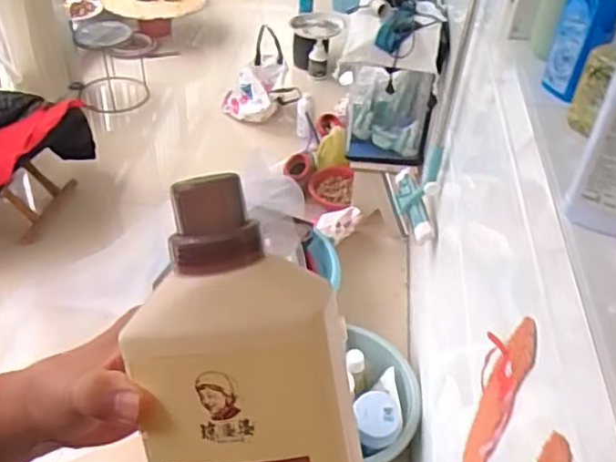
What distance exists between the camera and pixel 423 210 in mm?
1518

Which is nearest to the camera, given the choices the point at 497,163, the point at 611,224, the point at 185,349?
the point at 185,349

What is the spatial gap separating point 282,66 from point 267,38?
12.5cm

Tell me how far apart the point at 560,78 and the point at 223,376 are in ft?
2.44

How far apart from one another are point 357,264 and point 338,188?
0.29 metres

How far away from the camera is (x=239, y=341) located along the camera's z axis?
0.850ft

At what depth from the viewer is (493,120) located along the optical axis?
1652mm

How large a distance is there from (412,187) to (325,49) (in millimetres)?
1179

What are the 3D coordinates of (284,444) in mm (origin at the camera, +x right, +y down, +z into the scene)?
(-10, 91, 269)

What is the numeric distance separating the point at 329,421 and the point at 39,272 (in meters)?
1.87

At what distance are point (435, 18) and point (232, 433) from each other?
1.50m

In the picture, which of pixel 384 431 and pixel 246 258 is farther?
pixel 384 431

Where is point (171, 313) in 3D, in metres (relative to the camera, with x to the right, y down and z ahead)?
(-0.058, 0.035, 0.270)

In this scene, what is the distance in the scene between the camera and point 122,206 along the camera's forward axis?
2067 mm

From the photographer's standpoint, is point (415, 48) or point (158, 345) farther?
point (415, 48)

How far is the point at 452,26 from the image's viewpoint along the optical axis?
1.68 metres

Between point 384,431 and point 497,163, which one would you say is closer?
point 384,431

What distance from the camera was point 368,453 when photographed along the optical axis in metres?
1.30

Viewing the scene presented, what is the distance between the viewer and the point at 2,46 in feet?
6.36

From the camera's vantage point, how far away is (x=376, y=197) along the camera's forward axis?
196.7cm

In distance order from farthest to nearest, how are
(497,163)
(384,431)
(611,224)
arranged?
1. (497,163)
2. (384,431)
3. (611,224)

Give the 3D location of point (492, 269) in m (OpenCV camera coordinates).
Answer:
(0.493, 0.102, 1.684)

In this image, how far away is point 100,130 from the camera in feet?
8.55
